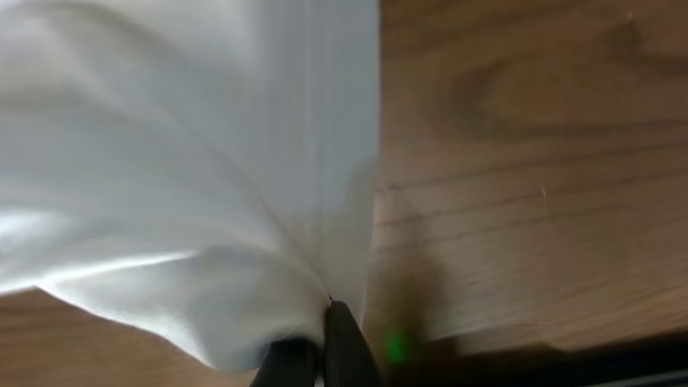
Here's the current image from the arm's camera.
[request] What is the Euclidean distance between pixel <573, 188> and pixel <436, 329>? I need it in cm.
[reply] About 11.6 cm
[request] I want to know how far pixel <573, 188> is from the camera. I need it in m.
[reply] About 0.232 m
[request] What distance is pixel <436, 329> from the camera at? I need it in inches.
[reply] About 10.9 in
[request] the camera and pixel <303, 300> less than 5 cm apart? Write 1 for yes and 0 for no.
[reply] 0
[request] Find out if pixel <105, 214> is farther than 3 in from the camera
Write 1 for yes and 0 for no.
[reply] 1
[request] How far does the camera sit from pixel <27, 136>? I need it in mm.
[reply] About 187 mm
